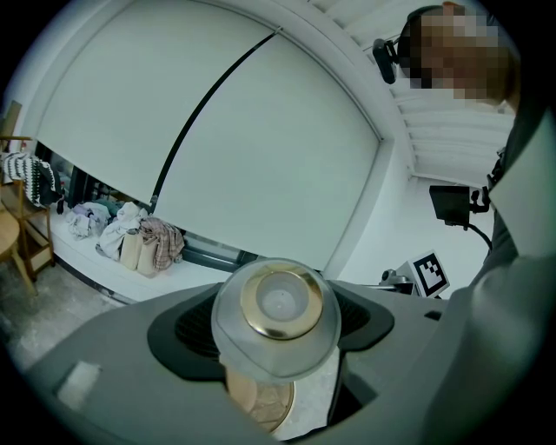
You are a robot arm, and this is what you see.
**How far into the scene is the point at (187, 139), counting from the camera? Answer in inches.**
About 26.5 in

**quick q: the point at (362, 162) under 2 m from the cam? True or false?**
True

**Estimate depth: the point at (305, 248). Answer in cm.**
About 127.4 cm

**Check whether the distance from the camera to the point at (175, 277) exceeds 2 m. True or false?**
False

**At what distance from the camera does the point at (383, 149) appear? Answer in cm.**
About 132.4 cm

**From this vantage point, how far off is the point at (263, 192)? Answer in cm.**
About 96.8 cm

